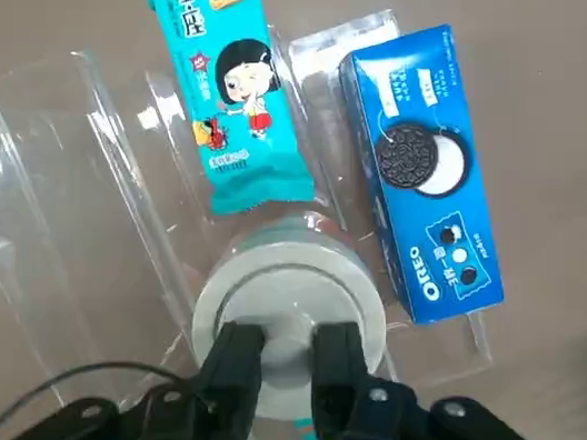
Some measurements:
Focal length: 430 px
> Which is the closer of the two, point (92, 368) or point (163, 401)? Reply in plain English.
Should be point (163, 401).
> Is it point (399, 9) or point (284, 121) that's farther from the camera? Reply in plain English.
The farther one is point (399, 9).
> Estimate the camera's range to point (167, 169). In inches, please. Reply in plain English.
I'd say 13.0 inches.
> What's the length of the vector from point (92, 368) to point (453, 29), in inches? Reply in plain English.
I get 15.4 inches.
